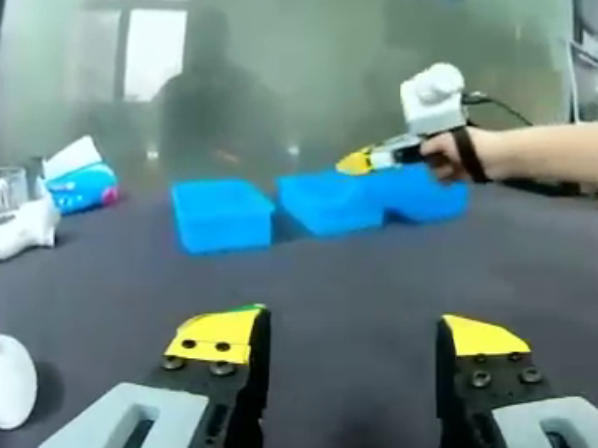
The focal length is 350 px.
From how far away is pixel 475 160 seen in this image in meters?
0.35

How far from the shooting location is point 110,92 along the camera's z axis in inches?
21.94

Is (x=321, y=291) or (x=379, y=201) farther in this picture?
(x=379, y=201)

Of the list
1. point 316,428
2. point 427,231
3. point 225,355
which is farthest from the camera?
point 427,231

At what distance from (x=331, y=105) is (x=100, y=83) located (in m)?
0.48

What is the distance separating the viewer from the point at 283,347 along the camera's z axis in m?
0.26

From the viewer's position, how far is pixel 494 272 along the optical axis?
0.36m

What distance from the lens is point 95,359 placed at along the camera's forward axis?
0.729 feet

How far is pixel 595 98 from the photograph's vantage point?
2.315ft

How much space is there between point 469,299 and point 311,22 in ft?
2.01

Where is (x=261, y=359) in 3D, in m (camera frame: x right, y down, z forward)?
(-0.013, 0.042, 0.103)

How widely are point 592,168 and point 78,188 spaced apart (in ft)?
2.26

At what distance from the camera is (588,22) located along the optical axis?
519 mm

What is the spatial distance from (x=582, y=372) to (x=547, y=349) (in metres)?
0.04

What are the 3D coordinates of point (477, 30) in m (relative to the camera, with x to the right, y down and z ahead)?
(0.497, -0.544, 0.796)

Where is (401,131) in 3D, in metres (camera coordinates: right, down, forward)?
(0.247, -0.223, 0.811)

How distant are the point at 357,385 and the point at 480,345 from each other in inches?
6.10

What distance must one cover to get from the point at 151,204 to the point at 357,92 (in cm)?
49.4

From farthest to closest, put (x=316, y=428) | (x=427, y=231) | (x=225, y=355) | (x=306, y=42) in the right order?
(x=306, y=42), (x=427, y=231), (x=316, y=428), (x=225, y=355)

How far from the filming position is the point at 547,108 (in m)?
1.02

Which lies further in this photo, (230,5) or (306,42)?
(306,42)

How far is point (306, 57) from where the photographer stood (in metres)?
0.67

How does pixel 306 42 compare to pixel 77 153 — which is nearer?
pixel 77 153
